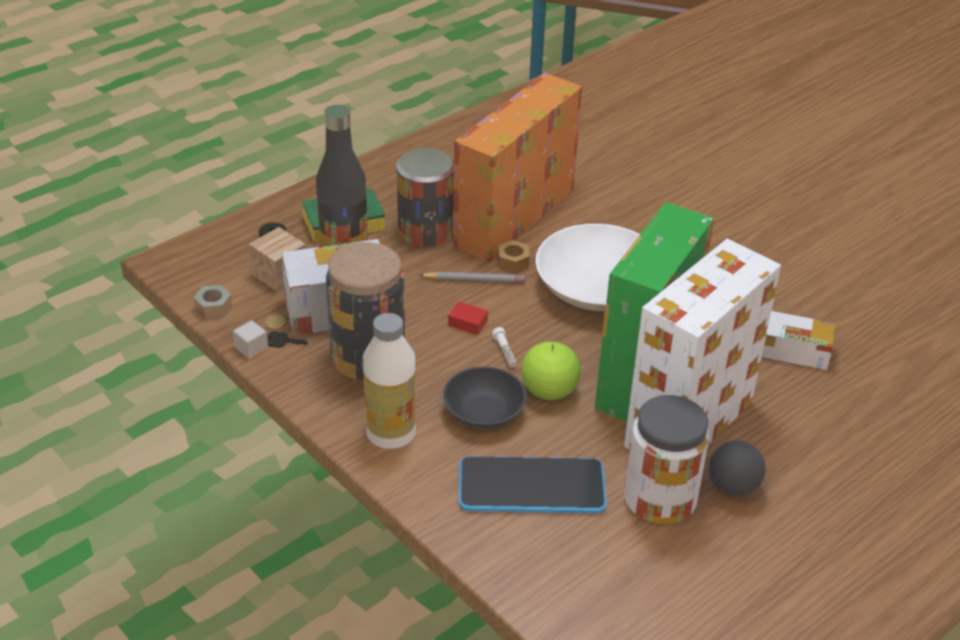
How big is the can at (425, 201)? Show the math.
Real size: about 12.6 cm
Edge pixels: (425, 148), (425, 247)
Apparent size = 247 - 148 = 99 px
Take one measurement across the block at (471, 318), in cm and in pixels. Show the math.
Real size: about 4.5 cm
Edge pixels: (450, 312), (485, 323)
Apparent size = sqrt((485 - 450)^2 + (323 - 312)^2) = 37 px
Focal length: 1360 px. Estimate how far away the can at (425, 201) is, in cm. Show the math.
Distance = focal length * real size / apparent size = 1360 * 12.6 / 99 = 173.1 cm
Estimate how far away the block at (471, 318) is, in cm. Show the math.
Distance = focal length * real size / apparent size = 1360 * 4.5 / 37 = 165.4 cm
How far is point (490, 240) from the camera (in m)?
1.707
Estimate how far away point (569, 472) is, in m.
1.447
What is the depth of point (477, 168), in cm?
165.1
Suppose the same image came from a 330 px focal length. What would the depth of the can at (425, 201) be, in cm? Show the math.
Distance = focal length * real size / apparent size = 330 * 12.6 / 99 = 42.0 cm
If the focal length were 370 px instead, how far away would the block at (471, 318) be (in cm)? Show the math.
Distance = focal length * real size / apparent size = 370 * 4.5 / 37 = 45.0 cm
